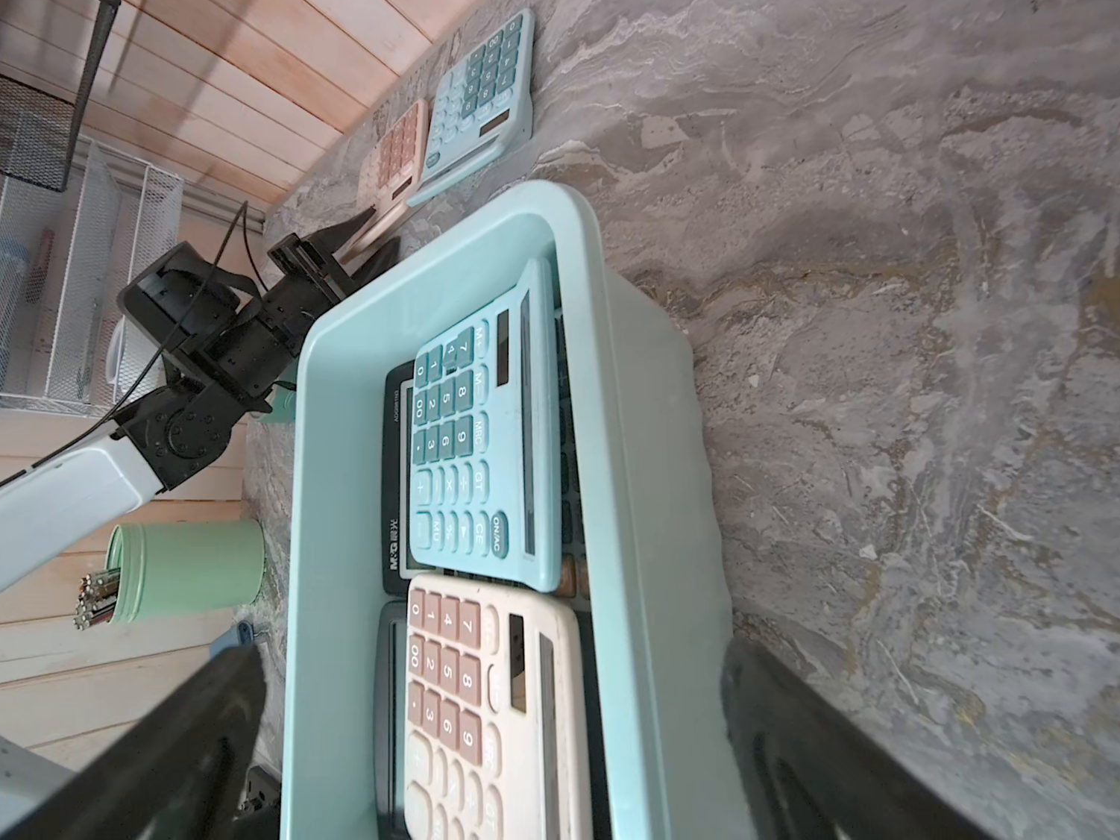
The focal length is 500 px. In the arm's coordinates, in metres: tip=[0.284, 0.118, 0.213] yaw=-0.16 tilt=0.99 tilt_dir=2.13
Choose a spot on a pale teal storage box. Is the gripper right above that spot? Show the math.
Pale teal storage box: pixel (335, 565)
Going straight down, the gripper lands at: (808, 575)
Gap right in the picture: about -0.208 m
Gap up in the picture: about -0.003 m
Picture right, in the arm's axes = (cos(yaw), sin(yaw)) = (cos(-0.16), sin(-0.16)) = (0.987, -0.159)
Picture up, in the arm's axes = (-sin(yaw), cos(yaw)) = (0.159, 0.987)
Move = gap right * picture right + gap up * picture up = -0.208 * (0.987, -0.159) + (-0.003) * (0.159, 0.987) = (-0.206, 0.030) m
New position = tip + move = (0.284, 0.118) + (-0.206, 0.030) = (0.078, 0.148) m
Distance to move = sqrt((-0.206)^2 + 0.030^2) = 0.208 m
Lined up (within 0.02 m)? 0.208 >= 0.02, so no
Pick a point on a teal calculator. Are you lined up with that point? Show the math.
Teal calculator: pixel (482, 80)
Going straight down, the gripper lands at: (808, 575)
Gap right in the picture: about -0.199 m
Gap up in the picture: about 0.363 m
Picture right, in the arm's axes = (cos(yaw), sin(yaw)) = (cos(-0.16), sin(-0.16)) = (0.987, -0.159)
Picture up, in the arm's axes = (-sin(yaw), cos(yaw)) = (0.159, 0.987)
Move = gap right * picture right + gap up * picture up = -0.199 * (0.987, -0.159) + 0.363 * (0.159, 0.987) = (-0.139, 0.390) m
New position = tip + move = (0.284, 0.118) + (-0.139, 0.390) = (0.145, 0.508) m
Distance to move = sqrt((-0.139)^2 + 0.390^2) = 0.414 m
Lined up (within 0.02 m)? 0.414 >= 0.02, so no
